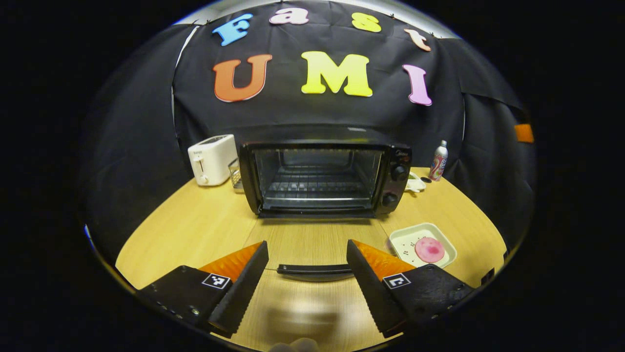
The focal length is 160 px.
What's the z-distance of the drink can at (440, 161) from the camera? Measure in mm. ~458 millimeters.
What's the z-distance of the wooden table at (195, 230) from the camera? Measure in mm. ~286 millimeters.
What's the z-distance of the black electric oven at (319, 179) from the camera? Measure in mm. ~429 millimeters.
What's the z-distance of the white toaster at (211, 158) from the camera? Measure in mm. ~427 millimeters.
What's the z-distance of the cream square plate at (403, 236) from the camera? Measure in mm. ~280 millimeters.
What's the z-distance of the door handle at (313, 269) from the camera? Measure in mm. ~204 millimeters.
